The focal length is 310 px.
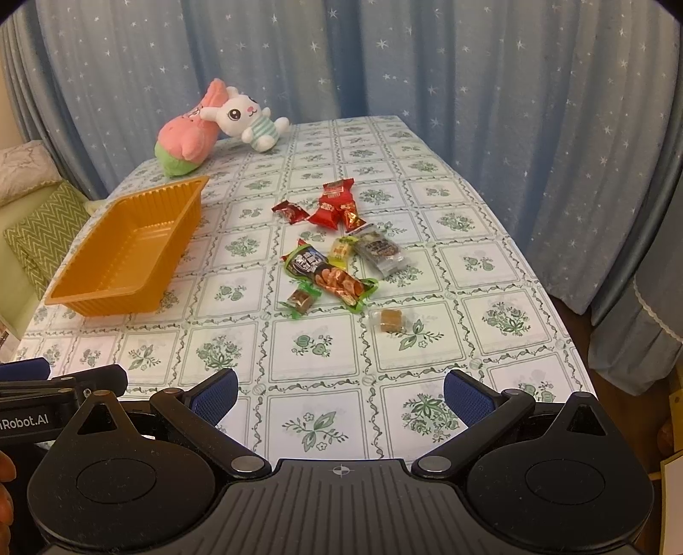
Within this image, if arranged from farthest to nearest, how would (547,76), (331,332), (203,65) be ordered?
(203,65) > (547,76) > (331,332)

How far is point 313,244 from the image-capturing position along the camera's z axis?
1.343 ft

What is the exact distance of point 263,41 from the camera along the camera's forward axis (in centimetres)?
68.7

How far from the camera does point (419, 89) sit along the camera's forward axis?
738 millimetres

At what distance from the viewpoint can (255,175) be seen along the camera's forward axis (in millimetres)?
568

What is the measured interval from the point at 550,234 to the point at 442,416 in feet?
3.72

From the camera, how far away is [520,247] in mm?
1062

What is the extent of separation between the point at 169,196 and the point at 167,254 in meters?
0.18

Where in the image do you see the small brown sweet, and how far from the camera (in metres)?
(390,320), 0.304 metres

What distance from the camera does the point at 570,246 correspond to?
3.300 ft

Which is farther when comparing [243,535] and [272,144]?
[272,144]

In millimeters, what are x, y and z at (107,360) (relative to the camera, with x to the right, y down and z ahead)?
(-285, 79, 309)

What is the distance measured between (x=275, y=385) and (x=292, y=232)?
22.9 centimetres

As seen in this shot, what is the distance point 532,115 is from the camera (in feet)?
2.14

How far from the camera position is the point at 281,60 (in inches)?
28.94

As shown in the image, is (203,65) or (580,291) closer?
(203,65)

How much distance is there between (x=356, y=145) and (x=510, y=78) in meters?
0.50

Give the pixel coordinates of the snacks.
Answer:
(337, 260)

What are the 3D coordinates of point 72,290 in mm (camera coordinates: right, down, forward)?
(-399, -8, 350)
